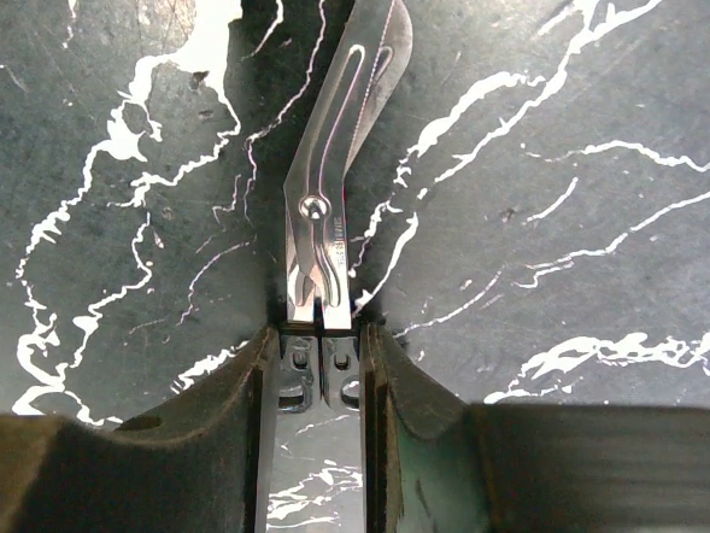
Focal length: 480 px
Please estimate how far pixel (708, 285) lies from pixel (342, 271). [centimetres] 11.5
Based on this photo, what's the distance between pixel (555, 168) and pixel (168, 316), in centimetres? 11.9
Estimate how far pixel (399, 168) lies from pixel (651, 517) in the physical scene. [centimetres] 9.6
If I'm looking through this camera, how far away is pixel (399, 168), in centimetres? 11.6
Estimate the distance from the camera to pixel (555, 168). [centimetres] 11.8
